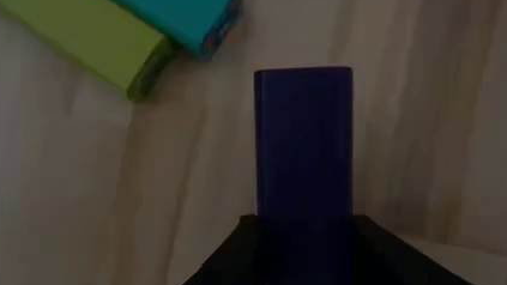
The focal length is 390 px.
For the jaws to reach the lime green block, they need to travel 75 mm left, 57 mm up and 39 mm forward.
